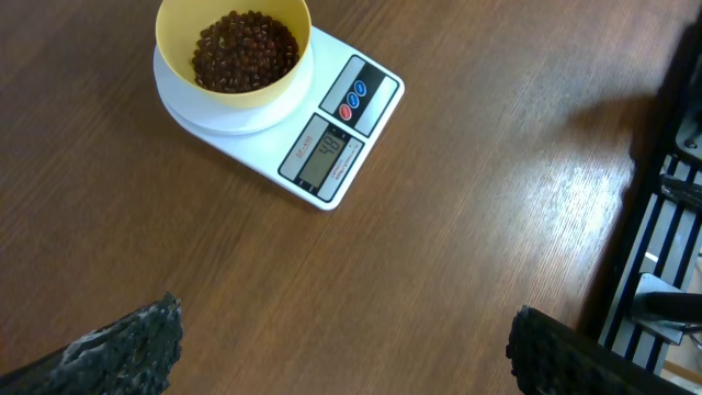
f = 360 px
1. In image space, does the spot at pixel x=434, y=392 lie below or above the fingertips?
below
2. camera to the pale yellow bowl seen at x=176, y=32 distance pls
28.9 cm
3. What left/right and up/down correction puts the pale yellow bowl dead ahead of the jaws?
14.4 cm to the left and 6.7 cm up
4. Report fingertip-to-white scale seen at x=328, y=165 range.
24.2 cm
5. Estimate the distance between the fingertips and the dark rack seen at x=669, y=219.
39.4 cm
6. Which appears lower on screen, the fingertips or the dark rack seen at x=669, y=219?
the fingertips
